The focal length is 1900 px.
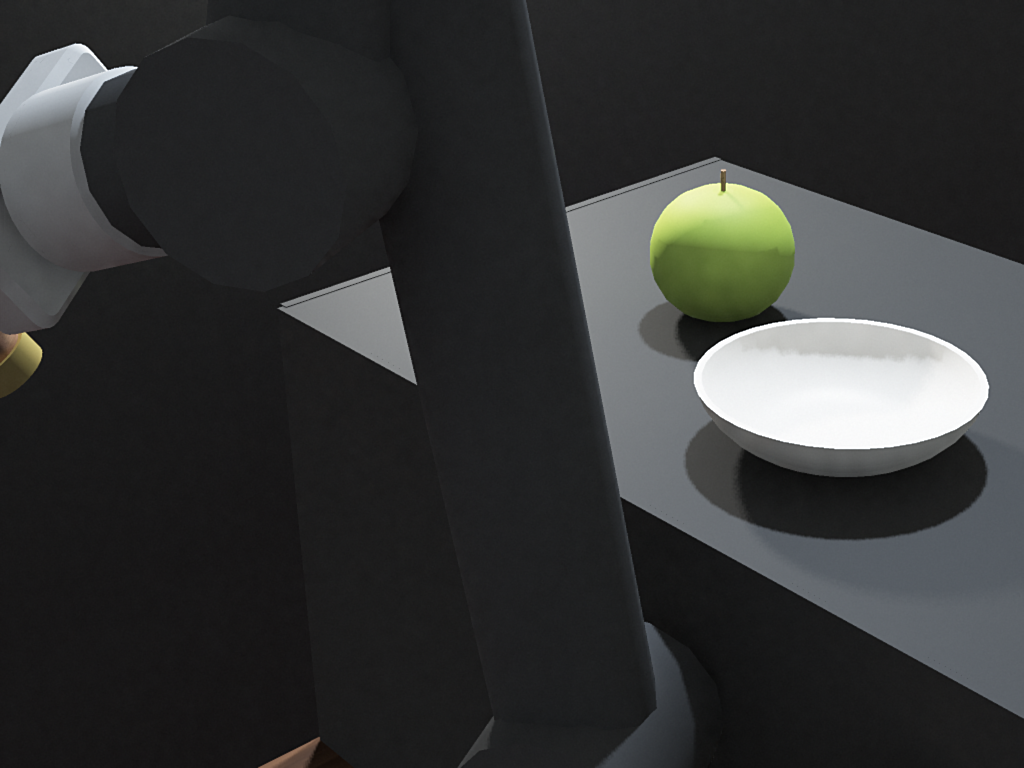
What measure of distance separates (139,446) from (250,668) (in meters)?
0.203

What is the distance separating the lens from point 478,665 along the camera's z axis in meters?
0.905

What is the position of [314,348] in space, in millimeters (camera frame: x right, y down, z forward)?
(-97, -17, 934)

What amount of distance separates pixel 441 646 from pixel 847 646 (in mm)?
286

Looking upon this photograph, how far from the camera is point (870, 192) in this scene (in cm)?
156.1

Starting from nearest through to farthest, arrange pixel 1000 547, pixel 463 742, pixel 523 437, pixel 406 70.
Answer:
pixel 406 70, pixel 523 437, pixel 1000 547, pixel 463 742

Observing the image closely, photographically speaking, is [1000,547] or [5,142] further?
[1000,547]

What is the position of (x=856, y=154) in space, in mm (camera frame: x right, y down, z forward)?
(278, -185, 1532)

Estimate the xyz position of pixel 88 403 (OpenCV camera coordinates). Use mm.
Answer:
(-254, 12, 1136)

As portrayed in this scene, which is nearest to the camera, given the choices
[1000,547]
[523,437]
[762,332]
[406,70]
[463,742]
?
[406,70]

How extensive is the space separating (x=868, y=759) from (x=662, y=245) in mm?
288

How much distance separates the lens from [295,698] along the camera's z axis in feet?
4.354

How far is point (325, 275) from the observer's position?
1221mm

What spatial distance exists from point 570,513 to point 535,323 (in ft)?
0.235

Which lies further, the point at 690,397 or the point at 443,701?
the point at 443,701

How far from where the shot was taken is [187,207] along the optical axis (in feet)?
1.945

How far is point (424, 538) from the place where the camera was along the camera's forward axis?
2.976 ft

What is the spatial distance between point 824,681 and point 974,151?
102.0 cm

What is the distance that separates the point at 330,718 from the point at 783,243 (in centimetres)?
37.5

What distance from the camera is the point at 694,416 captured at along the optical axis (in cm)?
83.2

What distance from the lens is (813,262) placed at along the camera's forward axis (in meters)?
0.979

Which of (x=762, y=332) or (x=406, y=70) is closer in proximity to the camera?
(x=406, y=70)

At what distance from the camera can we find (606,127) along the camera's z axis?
134.0 centimetres
